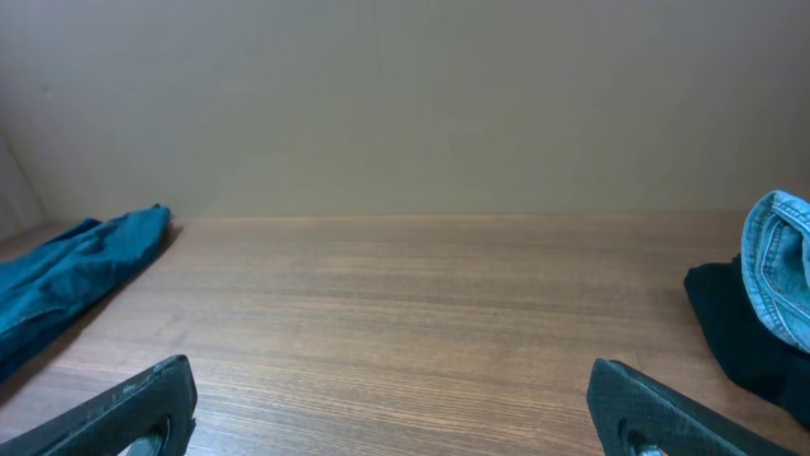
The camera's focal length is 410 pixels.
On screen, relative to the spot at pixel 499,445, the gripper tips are higher.
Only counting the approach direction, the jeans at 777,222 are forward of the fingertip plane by 187 mm.
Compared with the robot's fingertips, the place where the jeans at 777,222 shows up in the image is higher.
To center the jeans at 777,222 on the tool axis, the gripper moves 259 mm right and 43 mm down.
